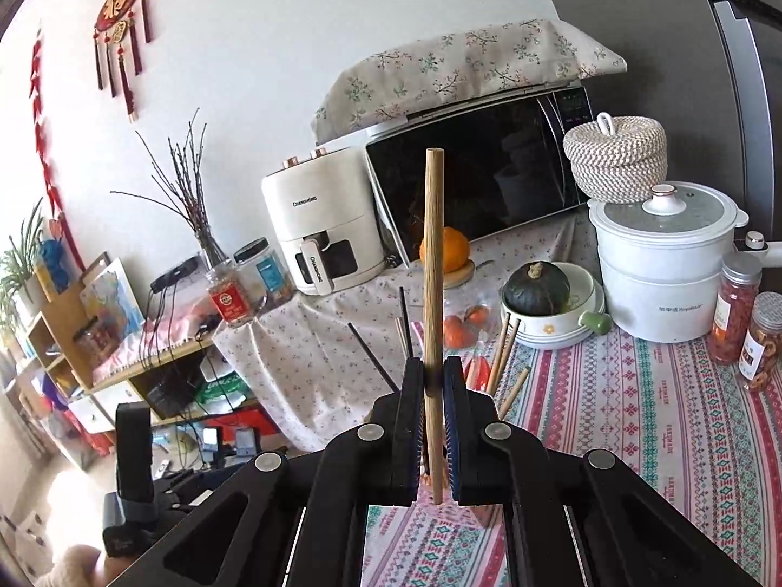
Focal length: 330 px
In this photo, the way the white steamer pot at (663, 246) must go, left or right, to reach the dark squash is left.
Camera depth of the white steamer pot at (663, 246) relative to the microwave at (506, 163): closer.
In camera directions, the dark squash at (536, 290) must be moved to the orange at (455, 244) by 11 cm to the left, 7 cm up and 5 cm forward.
